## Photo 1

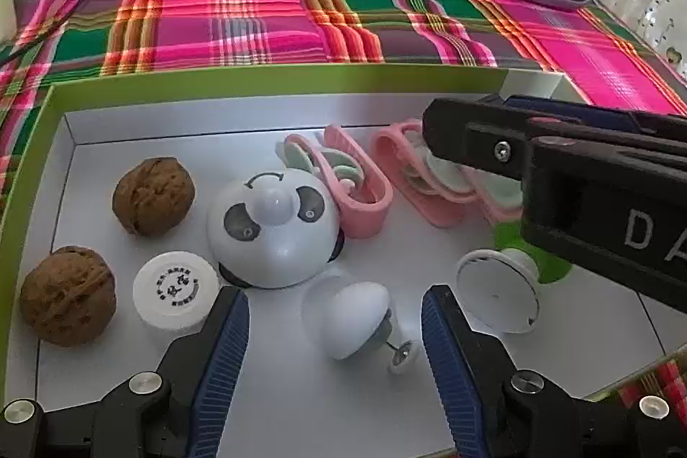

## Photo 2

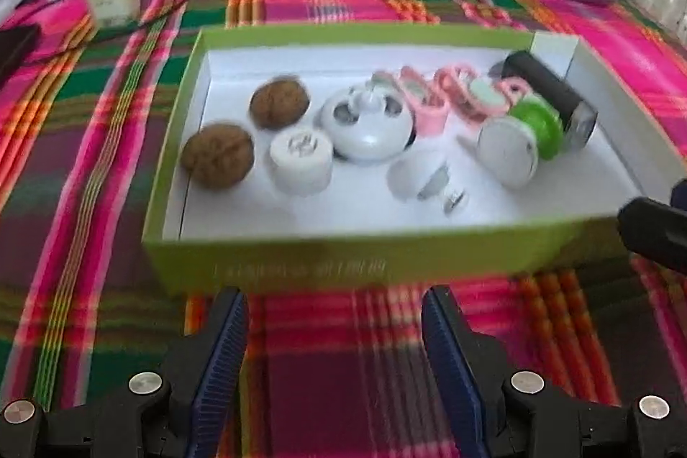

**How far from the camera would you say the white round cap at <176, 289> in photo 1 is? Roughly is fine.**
It's about 119 millimetres away.

